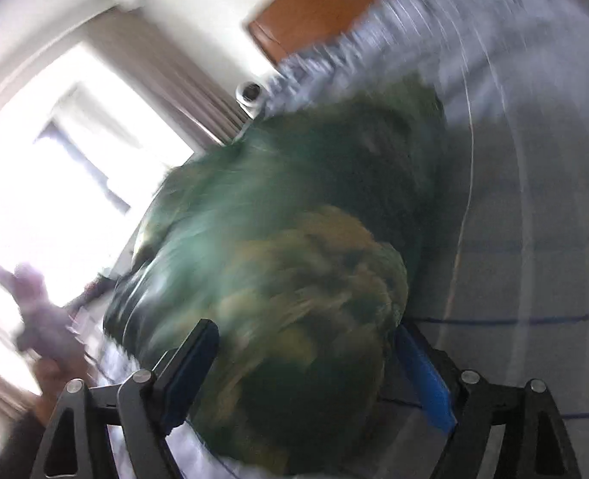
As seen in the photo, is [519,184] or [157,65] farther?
[157,65]

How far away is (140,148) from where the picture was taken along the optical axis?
2.106 metres

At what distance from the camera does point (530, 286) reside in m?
0.089

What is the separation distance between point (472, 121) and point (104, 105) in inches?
101.12

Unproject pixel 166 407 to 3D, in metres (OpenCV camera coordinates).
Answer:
(-0.039, 0.049, 0.060)

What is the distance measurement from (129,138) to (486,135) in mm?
2660

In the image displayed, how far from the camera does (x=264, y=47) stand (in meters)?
1.546

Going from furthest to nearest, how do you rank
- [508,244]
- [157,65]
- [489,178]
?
1. [157,65]
2. [489,178]
3. [508,244]

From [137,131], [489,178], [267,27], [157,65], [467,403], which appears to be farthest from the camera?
[137,131]

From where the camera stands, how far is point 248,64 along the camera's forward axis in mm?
1868

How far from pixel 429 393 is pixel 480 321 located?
5.9 centimetres

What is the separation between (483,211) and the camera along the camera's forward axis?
140 millimetres

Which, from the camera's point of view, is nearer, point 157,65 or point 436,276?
point 436,276

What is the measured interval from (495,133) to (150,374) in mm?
279

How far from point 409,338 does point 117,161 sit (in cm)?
271.2

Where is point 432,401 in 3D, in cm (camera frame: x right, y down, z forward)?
(4.3, 5.1, 6.4)

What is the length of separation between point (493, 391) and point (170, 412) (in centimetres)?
9.8

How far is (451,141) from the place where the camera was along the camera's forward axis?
0.644 ft

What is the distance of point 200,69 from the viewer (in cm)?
198.2

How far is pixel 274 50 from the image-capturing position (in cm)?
153.0

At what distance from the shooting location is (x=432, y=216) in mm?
166

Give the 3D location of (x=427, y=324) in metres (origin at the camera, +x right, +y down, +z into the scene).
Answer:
(0.069, 0.044, 0.120)

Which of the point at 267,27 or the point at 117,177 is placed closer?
the point at 267,27
